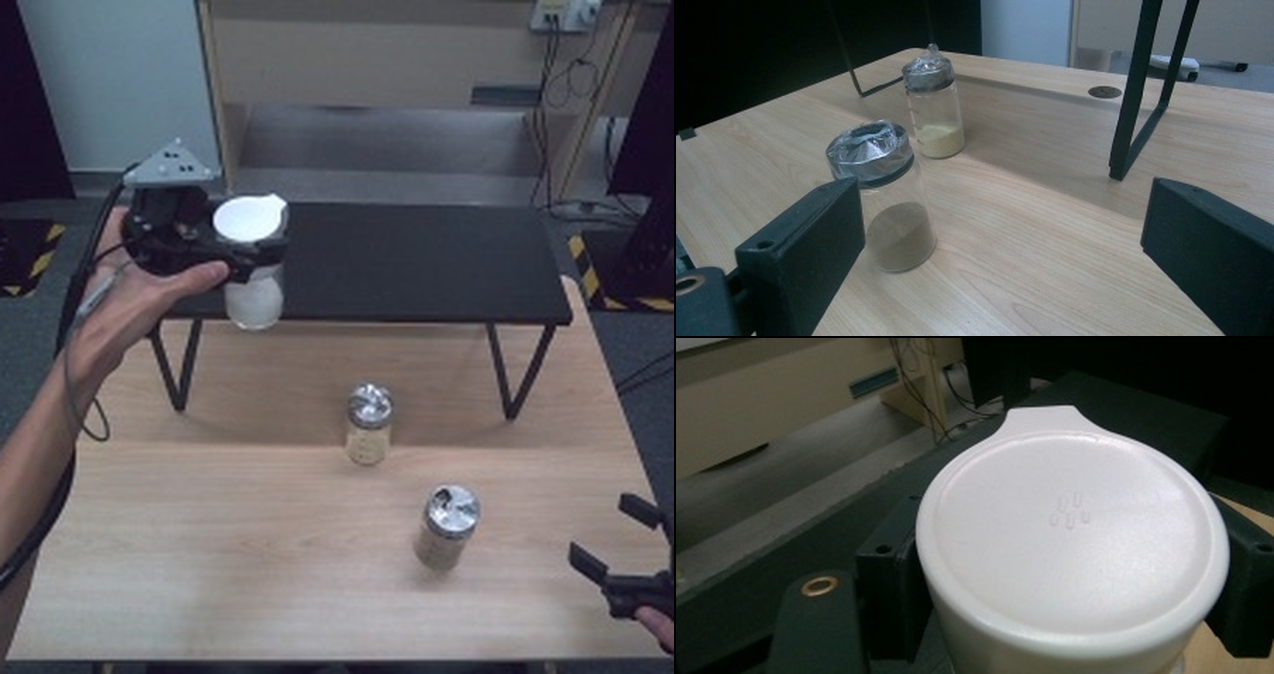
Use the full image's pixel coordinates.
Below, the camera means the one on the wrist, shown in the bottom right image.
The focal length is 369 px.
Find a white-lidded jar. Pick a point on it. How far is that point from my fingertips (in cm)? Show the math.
Where the fingertips would meet: pixel (1048, 513), depth ≈ 11.4 cm
White-lidded jar: pixel (1072, 565), depth ≈ 7.0 cm
Ahead = object depth − fingertip depth = 7.0 − 11.4 = -4.4 cm
Right of the fingertips ≈ 0.1 cm
Down from the fingertips ≈ 0.7 cm
Total distance = √(ahead² + right² + down²) = √((-4.4)² + 0.1² + 0.7²) = 4.5 cm
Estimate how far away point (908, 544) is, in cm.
7.6
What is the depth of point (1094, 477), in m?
0.09
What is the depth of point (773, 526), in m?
1.60
